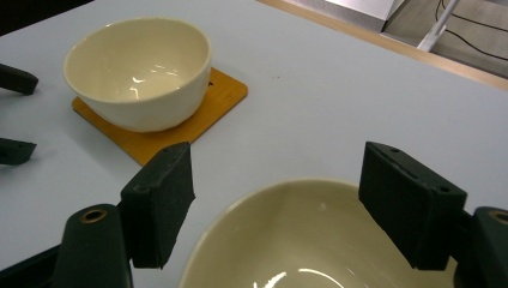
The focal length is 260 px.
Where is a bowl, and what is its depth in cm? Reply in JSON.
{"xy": [137, 66], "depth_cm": 27.9}
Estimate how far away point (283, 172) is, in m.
0.231
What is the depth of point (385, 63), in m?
0.338
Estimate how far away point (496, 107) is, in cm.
29.3
